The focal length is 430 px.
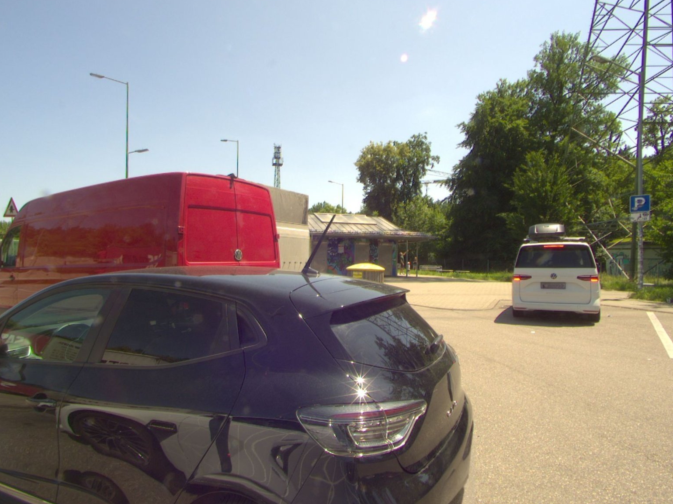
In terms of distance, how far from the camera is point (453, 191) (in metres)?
54.8

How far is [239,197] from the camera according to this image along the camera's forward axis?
5551 millimetres

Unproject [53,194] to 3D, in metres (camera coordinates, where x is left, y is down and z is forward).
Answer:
(4.56, -0.89, 6.63)

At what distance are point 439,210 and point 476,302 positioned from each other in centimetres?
5433

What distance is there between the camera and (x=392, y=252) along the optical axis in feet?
101

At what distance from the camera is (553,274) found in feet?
33.7

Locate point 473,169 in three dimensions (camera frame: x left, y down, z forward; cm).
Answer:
(-1583, -917, 5100)

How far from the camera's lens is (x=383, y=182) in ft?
214

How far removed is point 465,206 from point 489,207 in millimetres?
2910

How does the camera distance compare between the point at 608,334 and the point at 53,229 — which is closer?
the point at 53,229

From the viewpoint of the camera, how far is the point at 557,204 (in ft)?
104

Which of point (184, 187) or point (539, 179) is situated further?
point (539, 179)

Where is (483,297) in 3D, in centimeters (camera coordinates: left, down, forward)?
(-566, 170, 1698)

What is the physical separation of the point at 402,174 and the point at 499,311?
53.0 meters

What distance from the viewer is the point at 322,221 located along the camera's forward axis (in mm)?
30184

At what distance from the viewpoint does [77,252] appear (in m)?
5.90

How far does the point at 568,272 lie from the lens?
33.3 ft

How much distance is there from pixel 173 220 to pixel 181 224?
0.13 metres

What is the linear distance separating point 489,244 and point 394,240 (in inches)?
936

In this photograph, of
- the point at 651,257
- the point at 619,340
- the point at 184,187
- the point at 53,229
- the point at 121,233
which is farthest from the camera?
the point at 651,257

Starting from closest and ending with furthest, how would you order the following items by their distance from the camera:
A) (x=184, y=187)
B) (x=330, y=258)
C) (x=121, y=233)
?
(x=184, y=187) < (x=121, y=233) < (x=330, y=258)

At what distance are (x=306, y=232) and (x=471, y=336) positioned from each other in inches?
157
